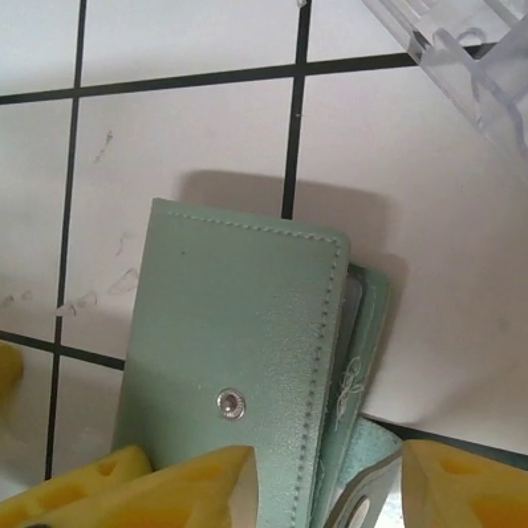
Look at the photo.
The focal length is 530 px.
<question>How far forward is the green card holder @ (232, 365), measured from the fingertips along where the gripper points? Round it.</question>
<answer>2 inches</answer>
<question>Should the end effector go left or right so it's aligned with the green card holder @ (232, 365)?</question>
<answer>left</answer>
